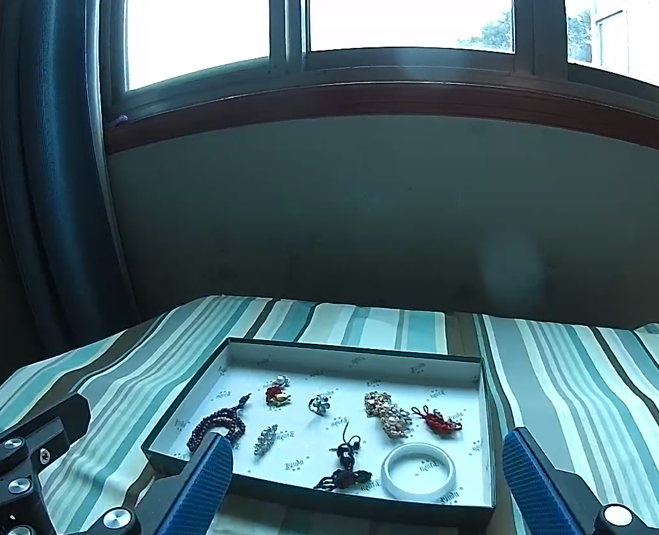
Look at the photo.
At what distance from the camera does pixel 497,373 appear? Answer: About 46.5 centimetres.
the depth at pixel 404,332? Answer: About 56.0 centimetres.
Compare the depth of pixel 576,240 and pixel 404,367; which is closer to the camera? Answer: Pixel 404,367.
